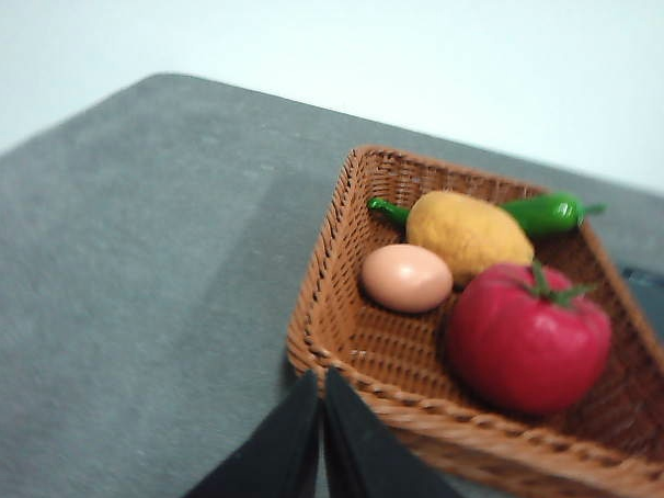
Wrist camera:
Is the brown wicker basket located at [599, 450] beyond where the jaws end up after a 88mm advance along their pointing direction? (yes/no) no
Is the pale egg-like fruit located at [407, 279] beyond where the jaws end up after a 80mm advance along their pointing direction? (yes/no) yes
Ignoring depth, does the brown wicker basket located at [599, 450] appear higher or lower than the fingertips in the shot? The brown wicker basket located at [599, 450] is lower in the shot.
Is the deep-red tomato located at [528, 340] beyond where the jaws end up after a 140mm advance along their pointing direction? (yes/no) no
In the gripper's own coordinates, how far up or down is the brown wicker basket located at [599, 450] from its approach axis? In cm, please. Shift 6.8cm down.
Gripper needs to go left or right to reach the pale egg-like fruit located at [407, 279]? Right, I think.
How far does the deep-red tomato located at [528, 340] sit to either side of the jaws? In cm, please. 9.8cm right, more or less.
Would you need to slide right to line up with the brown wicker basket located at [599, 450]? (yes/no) yes
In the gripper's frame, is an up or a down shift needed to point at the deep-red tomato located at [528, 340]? For pointing at the deep-red tomato located at [528, 340], the required vertical shift in the gripper's frame is down.
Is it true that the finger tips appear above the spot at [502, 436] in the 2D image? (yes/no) Yes.
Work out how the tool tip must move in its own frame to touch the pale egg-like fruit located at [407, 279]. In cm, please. Move the gripper 5.2cm right, 4.5cm down and 17.9cm forward.
